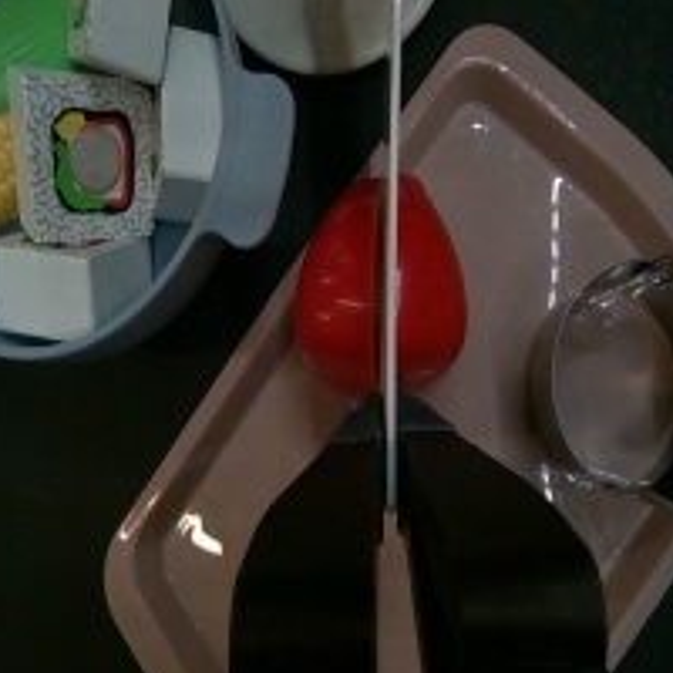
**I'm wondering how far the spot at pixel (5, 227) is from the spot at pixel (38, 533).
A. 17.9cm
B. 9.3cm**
B.

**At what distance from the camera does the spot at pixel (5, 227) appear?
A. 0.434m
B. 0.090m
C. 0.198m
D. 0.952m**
C.

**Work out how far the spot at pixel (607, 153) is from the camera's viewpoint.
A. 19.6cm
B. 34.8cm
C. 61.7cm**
A.

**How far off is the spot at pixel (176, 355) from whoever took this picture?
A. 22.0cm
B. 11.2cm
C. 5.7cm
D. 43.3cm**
A.

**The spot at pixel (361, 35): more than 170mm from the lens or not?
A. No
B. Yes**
B.

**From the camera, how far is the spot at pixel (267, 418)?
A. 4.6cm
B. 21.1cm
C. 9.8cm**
B.

